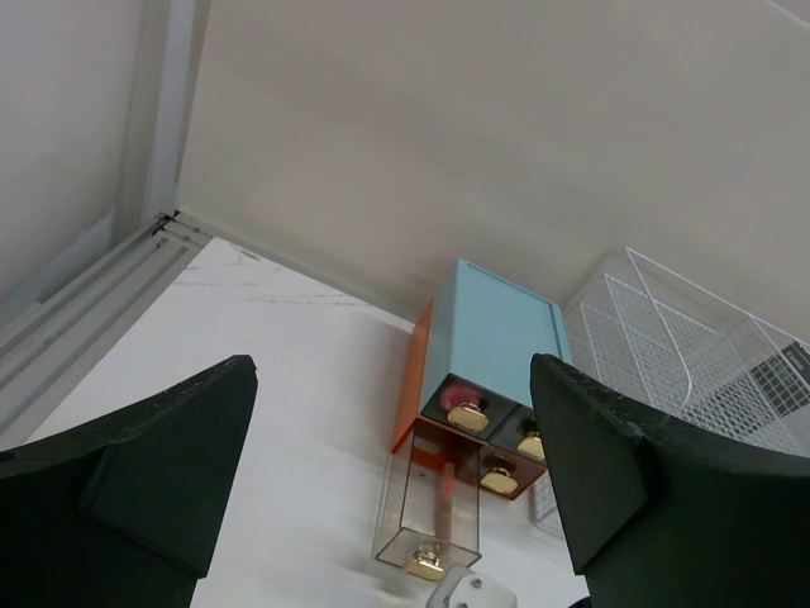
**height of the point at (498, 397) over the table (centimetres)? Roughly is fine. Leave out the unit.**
14

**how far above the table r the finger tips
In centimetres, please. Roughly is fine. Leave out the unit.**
34

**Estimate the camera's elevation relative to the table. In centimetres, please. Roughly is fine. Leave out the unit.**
44

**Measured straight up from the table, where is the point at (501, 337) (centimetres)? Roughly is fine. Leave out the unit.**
14

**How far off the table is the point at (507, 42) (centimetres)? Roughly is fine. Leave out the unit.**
39

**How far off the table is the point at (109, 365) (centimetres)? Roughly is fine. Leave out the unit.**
0

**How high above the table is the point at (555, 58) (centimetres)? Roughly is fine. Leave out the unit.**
40

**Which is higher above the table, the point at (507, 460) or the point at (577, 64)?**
point at (577, 64)

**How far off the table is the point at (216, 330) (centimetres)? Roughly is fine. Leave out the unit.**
0

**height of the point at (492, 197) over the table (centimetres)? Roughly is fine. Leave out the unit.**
22

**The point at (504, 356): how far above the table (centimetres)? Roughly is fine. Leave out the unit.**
14

